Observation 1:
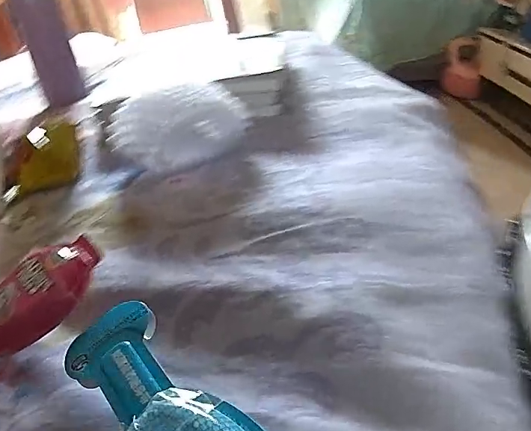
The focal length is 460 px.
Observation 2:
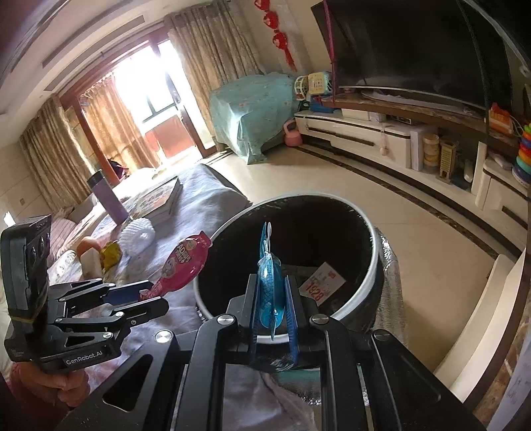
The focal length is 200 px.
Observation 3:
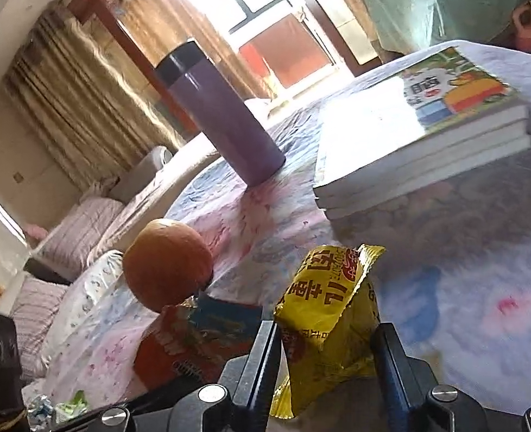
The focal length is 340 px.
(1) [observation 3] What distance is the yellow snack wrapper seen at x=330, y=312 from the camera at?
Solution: Approx. 0.112 meters.
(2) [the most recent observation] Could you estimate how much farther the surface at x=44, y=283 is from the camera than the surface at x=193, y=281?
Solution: Approx. 1.190 meters.
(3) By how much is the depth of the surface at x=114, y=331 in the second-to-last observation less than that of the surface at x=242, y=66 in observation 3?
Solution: 2.722 meters.
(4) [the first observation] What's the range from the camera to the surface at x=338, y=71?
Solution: Approx. 0.394 meters.
